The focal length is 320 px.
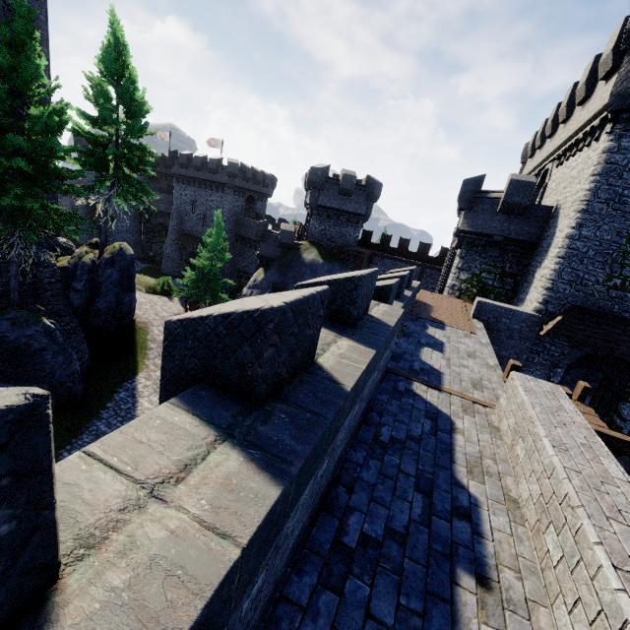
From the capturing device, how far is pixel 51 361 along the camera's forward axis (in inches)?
651

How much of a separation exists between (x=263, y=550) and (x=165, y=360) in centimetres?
201

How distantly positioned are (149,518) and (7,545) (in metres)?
0.70

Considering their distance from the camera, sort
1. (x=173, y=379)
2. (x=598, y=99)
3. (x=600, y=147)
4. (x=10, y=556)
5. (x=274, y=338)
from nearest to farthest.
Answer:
1. (x=10, y=556)
2. (x=274, y=338)
3. (x=173, y=379)
4. (x=600, y=147)
5. (x=598, y=99)

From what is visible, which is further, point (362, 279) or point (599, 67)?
point (599, 67)

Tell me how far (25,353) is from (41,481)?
19.4 metres

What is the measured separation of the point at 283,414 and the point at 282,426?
0.55 ft

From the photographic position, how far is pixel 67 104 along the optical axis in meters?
14.5

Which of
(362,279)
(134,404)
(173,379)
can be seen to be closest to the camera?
(173,379)

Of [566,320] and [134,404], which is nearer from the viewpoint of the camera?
[566,320]

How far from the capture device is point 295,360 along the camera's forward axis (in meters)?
3.46

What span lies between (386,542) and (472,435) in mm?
3350

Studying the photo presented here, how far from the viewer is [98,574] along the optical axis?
147 cm

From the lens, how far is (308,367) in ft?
12.7

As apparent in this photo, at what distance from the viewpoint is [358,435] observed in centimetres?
551

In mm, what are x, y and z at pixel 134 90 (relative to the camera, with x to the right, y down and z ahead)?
(-10214, -12719, 17812)

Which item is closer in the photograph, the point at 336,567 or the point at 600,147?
the point at 336,567

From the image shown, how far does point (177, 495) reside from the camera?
75.9 inches

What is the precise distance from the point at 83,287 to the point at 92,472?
22.3m

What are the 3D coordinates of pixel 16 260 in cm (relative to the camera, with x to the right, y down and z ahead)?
(-1451, -265, 1530)

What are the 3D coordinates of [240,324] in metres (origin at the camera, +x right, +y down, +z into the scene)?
(-0.66, 0.08, 2.80)

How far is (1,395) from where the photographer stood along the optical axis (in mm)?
1103

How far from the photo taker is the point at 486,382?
29.1ft
